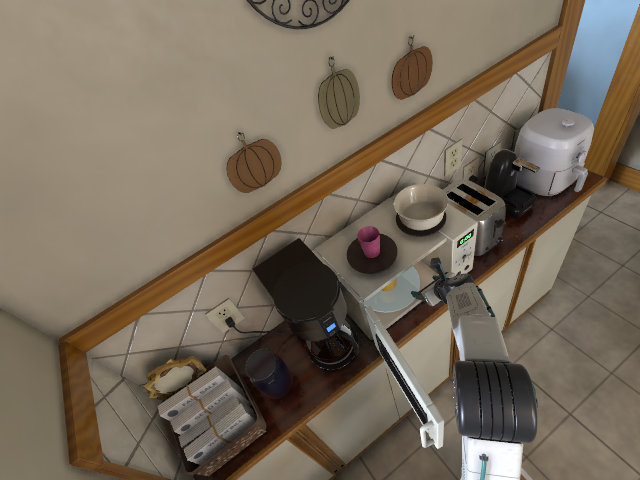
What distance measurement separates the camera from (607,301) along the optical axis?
198.7 centimetres

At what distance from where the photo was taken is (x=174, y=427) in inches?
40.01

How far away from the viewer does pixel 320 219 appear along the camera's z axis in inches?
45.66

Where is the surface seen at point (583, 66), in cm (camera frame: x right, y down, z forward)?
(164.0, -108.0, 224.9)

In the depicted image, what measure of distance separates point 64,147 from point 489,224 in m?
1.183

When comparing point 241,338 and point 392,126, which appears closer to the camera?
point 392,126

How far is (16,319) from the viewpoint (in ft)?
2.612

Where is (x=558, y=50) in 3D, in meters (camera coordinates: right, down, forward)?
(0.883, -0.701, 1.337)

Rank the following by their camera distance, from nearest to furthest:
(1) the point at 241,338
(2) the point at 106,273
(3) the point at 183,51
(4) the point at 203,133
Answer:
1. (3) the point at 183,51
2. (4) the point at 203,133
3. (2) the point at 106,273
4. (1) the point at 241,338

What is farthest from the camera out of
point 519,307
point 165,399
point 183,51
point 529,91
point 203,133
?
point 519,307

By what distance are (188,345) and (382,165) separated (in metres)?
0.850

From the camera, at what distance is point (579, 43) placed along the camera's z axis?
219.5cm

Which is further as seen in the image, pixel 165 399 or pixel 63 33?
pixel 165 399

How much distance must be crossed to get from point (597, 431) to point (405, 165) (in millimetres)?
1527

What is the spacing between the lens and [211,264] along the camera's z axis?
99.8cm

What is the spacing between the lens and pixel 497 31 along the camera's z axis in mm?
1137

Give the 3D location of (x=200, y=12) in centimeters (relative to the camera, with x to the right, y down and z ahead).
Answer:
(-22.4, -42.7, 67.8)

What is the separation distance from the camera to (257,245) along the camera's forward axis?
107.3cm

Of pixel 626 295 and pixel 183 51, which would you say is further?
pixel 626 295

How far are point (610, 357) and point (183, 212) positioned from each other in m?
2.118

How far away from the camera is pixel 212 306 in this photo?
3.640 ft

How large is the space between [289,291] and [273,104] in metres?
0.476

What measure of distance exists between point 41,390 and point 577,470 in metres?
1.997
